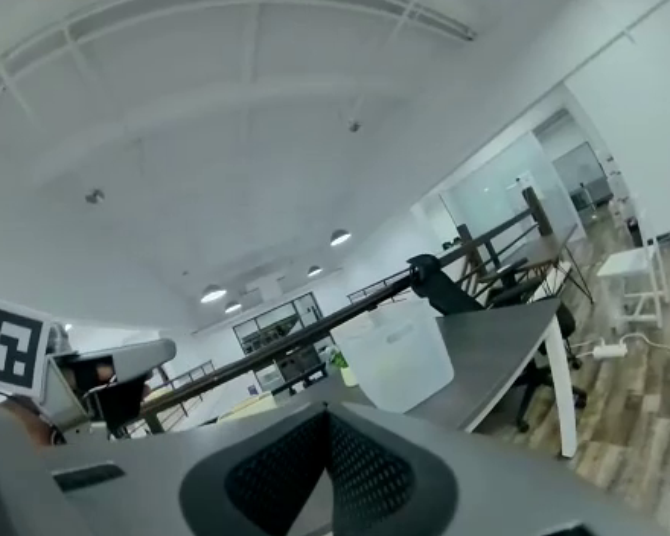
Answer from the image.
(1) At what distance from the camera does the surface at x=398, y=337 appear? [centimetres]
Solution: about 51.4 centimetres
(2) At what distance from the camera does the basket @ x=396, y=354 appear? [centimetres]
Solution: about 51.1 centimetres
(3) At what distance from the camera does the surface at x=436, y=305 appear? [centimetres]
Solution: about 115.9 centimetres
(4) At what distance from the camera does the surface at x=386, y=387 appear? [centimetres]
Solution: about 50.7 centimetres
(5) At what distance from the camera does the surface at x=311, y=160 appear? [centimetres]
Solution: about 401.2 centimetres
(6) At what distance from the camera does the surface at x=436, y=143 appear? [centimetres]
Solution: about 350.0 centimetres
